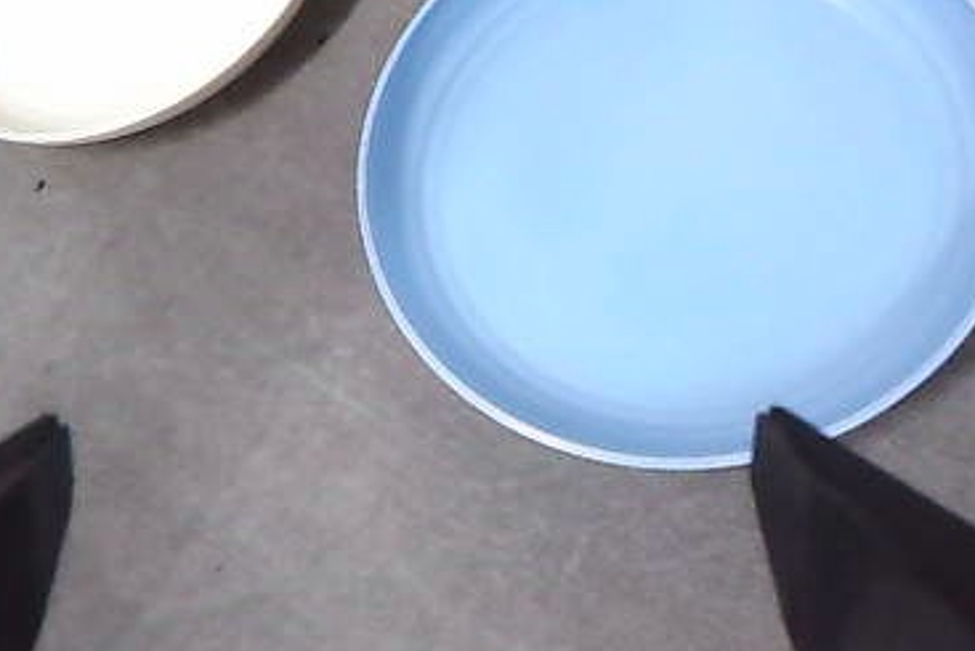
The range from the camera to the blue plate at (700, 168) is thirty-eight centimetres.
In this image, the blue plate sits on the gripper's right.
